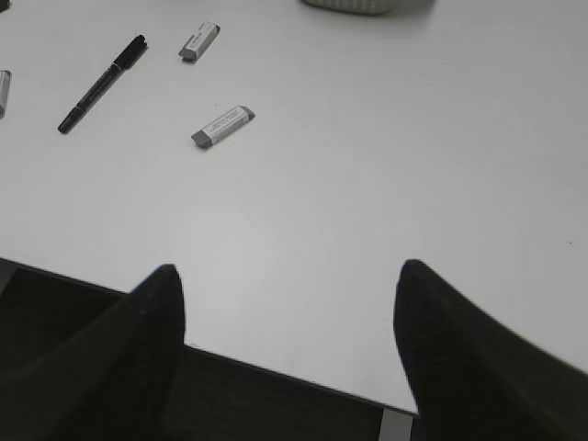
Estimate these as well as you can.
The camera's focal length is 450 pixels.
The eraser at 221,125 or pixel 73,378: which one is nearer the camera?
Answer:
It's pixel 73,378.
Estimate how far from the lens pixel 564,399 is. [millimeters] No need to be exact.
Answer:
I'd say 63 mm.
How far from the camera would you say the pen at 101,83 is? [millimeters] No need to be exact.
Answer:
Roughly 449 mm from the viewpoint.
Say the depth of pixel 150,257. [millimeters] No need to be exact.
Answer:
I'd say 361 mm.
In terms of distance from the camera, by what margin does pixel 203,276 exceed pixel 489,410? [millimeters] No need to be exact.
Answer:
About 281 mm further away.
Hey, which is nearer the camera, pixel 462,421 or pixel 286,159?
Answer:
The nearer one is pixel 462,421.
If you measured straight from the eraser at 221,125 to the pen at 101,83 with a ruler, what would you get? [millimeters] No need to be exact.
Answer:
They're about 136 mm apart.
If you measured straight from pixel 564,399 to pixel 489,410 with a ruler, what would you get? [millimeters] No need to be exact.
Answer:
Close to 12 mm.
